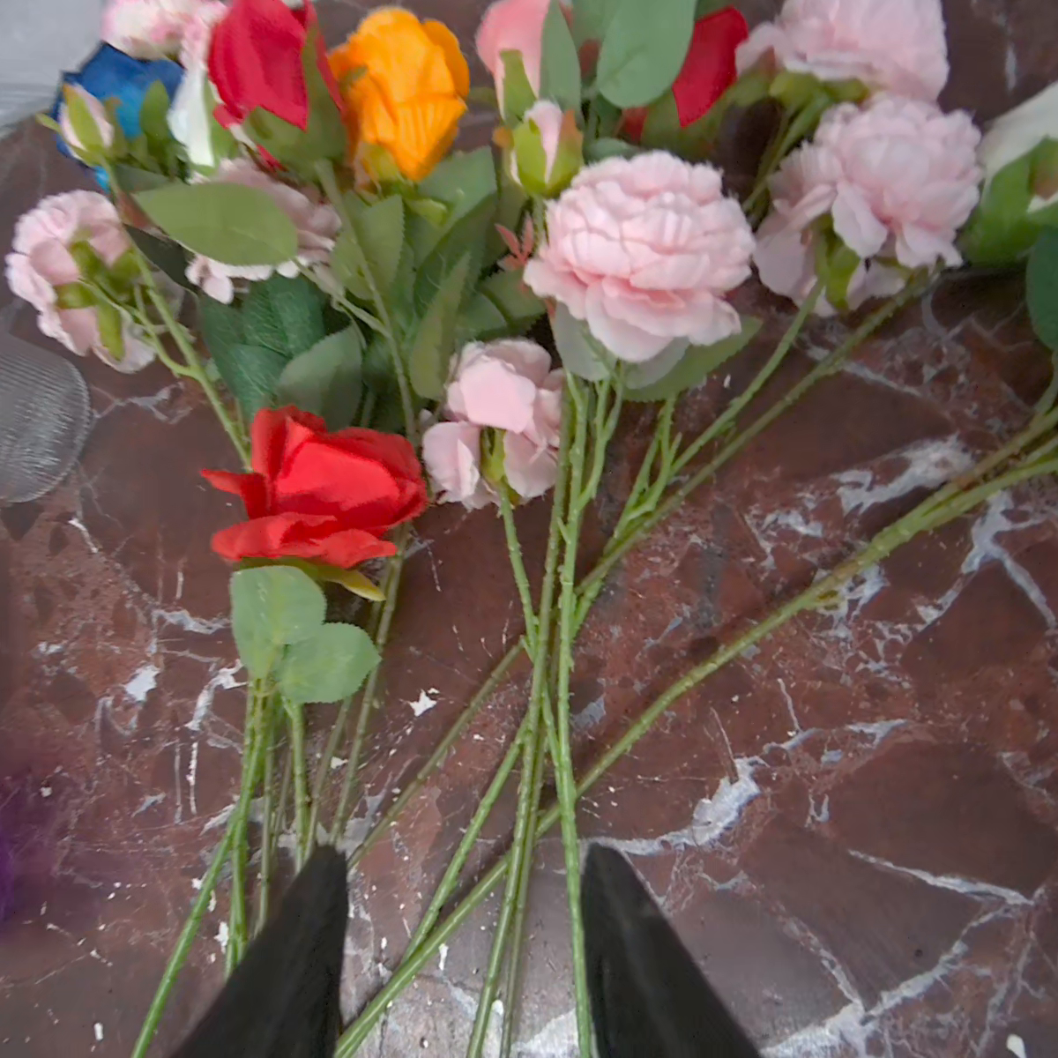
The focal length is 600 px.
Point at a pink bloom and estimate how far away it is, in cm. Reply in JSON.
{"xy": [641, 262], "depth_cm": 18.3}
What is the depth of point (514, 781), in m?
0.265
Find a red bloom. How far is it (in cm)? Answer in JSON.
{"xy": [705, 78], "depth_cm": 24.6}
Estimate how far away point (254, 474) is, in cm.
24.4
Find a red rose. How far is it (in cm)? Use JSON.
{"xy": [330, 490], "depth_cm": 22.5}
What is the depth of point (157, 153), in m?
0.316
